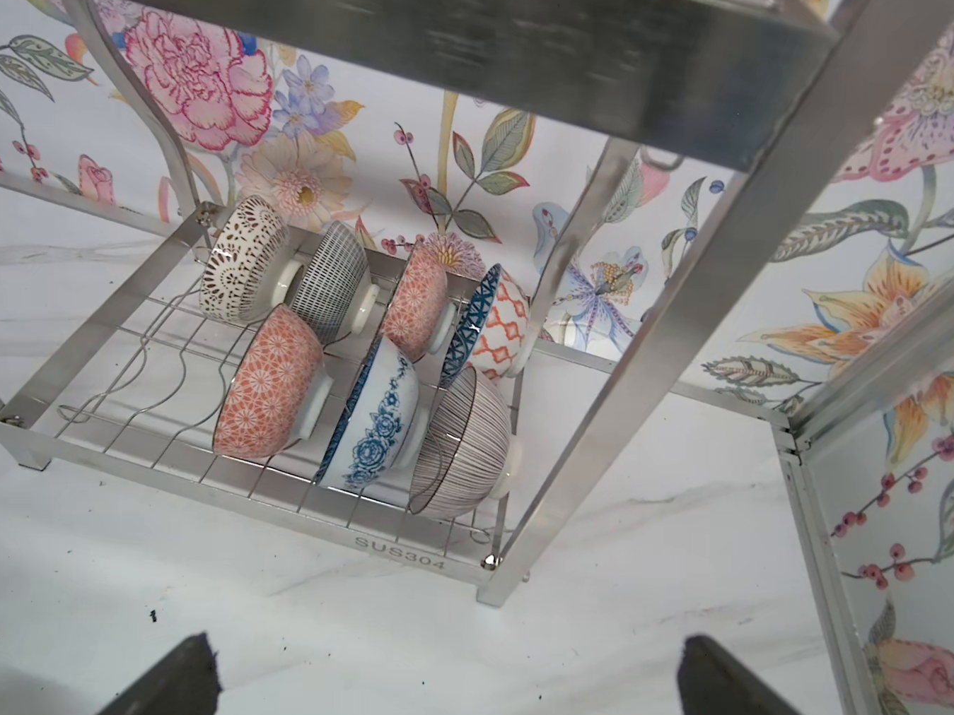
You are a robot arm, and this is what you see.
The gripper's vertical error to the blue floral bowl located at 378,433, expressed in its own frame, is 0.076 metres down.
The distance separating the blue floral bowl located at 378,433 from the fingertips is 0.224 metres.
